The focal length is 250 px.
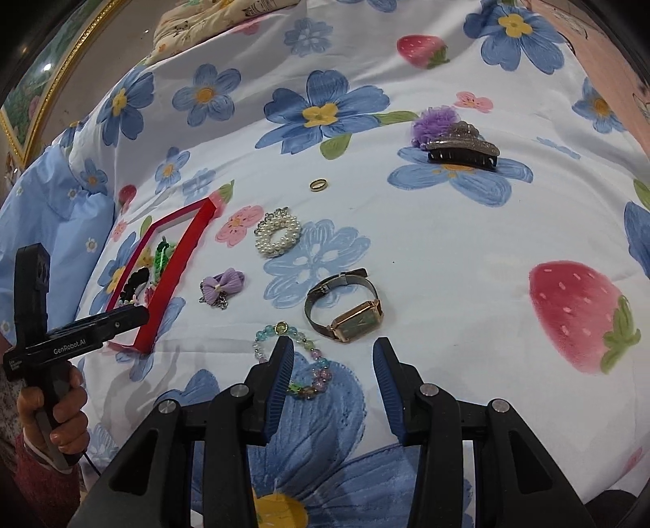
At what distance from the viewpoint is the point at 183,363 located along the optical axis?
0.707 feet

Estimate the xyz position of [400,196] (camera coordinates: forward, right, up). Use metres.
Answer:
(0.247, 0.074, 0.087)

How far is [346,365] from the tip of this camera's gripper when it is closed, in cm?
4.6

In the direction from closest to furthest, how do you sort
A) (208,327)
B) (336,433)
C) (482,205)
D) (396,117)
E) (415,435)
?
1. (415,435)
2. (336,433)
3. (482,205)
4. (208,327)
5. (396,117)

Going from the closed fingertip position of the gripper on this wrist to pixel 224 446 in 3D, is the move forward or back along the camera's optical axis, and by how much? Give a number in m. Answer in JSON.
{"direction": "back", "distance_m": 0.077}

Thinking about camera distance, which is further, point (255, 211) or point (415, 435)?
point (255, 211)

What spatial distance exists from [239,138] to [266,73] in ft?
0.562

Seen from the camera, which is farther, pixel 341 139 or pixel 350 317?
pixel 341 139

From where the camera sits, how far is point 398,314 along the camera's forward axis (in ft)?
0.582

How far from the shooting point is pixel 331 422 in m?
0.140

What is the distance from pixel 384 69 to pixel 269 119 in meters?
0.283

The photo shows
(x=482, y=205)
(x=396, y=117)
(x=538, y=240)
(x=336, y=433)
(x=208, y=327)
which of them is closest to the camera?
(x=336, y=433)

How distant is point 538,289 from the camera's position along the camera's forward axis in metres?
0.141

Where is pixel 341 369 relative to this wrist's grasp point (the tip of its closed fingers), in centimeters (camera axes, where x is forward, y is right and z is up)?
(3.6, 0.7, -2.7)

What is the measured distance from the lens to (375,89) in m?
0.408

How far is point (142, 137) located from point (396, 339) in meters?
0.772

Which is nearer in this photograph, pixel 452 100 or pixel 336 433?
pixel 336 433

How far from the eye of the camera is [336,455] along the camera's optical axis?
12.4 cm

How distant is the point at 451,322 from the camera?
0.157 meters

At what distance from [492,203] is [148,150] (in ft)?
2.594

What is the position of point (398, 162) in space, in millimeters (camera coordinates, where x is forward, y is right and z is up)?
(292, 88, 151)

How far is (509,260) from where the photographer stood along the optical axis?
16.5cm

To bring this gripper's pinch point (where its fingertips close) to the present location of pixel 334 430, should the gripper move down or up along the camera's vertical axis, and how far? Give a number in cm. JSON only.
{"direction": "down", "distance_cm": 5.8}

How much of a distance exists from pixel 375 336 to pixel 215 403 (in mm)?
126

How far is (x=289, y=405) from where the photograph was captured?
0.521ft

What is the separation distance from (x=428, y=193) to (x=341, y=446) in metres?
0.239

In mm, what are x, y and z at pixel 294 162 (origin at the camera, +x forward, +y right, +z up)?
(370, -58, 187)
